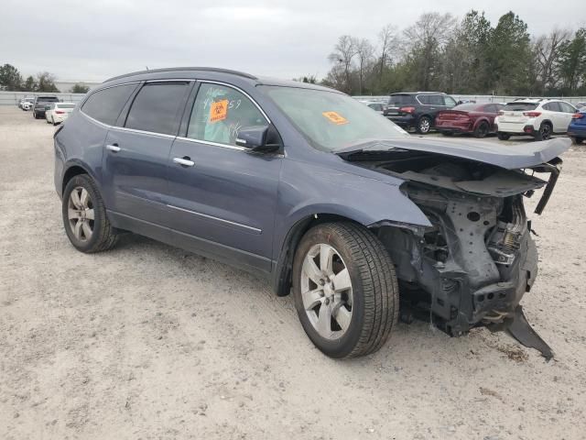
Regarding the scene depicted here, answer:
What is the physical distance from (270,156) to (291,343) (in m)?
1.27

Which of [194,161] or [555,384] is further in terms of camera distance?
[194,161]

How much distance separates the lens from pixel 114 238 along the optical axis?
4680mm

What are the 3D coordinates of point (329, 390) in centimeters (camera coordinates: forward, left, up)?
(268, -21, -97)

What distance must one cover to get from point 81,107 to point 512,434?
4948 mm

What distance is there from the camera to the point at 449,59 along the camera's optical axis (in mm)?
60812

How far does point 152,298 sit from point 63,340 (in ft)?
2.60

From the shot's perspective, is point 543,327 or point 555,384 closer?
point 555,384

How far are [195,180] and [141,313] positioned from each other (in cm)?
108

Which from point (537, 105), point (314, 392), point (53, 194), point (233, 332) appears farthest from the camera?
point (537, 105)

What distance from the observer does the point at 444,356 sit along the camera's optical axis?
120 inches

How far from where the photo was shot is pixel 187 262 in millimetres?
4535

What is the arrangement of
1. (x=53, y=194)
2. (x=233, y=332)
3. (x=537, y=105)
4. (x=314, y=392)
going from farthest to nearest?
1. (x=537, y=105)
2. (x=53, y=194)
3. (x=233, y=332)
4. (x=314, y=392)

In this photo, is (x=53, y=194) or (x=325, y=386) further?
(x=53, y=194)

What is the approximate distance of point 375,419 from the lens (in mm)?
2449

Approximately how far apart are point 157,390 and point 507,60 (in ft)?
230

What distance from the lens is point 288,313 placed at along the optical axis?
3568 millimetres

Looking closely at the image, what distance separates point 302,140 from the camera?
315cm

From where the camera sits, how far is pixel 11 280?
4062mm

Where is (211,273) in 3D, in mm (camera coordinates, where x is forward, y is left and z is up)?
(4273, 737, -487)

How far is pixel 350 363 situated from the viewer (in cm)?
293

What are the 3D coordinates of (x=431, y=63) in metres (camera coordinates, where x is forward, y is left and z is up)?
(62.50, -18.45, 20.76)

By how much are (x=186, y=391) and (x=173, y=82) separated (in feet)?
8.54
